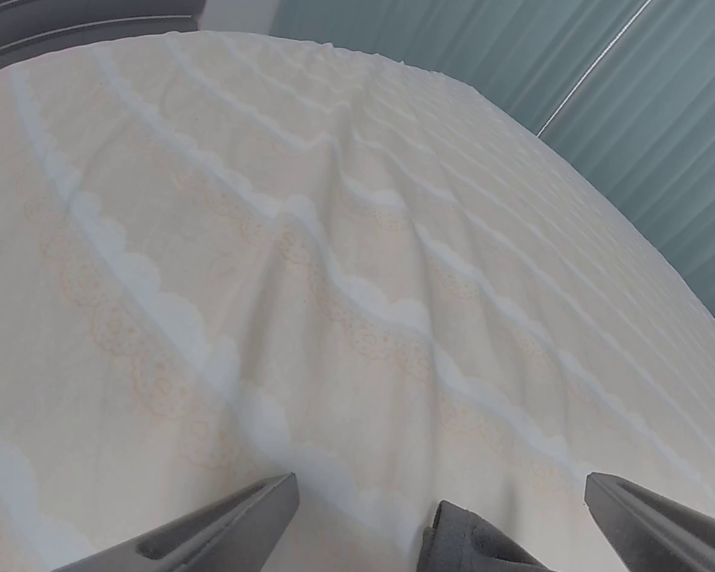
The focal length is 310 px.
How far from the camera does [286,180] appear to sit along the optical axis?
19.9 cm

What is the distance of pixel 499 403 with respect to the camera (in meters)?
0.137

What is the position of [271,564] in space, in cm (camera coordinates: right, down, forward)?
(-3.0, 7.9, 7.2)

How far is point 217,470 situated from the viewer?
83 millimetres

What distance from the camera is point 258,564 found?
0.066m

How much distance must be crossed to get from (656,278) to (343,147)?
2.362 feet

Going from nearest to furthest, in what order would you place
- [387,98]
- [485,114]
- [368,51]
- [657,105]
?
1. [387,98]
2. [485,114]
3. [657,105]
4. [368,51]

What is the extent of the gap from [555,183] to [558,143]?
0.916 meters

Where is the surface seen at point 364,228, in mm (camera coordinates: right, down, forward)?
(3, -34, 189)

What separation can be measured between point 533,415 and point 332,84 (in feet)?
1.361

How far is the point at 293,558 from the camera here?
7.4 centimetres

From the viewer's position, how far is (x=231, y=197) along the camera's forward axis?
0.171 metres

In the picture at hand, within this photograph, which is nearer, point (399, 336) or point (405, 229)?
point (399, 336)

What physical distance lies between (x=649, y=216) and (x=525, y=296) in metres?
1.469

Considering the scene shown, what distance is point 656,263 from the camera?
0.605 metres

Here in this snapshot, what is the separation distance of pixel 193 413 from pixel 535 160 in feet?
2.393

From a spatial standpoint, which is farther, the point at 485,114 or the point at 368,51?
the point at 368,51

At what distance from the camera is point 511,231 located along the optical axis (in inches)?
10.93

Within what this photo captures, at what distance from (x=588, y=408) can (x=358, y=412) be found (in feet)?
0.520

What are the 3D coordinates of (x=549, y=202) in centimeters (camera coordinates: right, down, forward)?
(28.3, -13.8, 41.5)

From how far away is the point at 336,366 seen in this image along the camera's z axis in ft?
0.410

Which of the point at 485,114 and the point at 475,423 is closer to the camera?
the point at 475,423

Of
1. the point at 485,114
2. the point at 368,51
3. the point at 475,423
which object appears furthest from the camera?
the point at 368,51
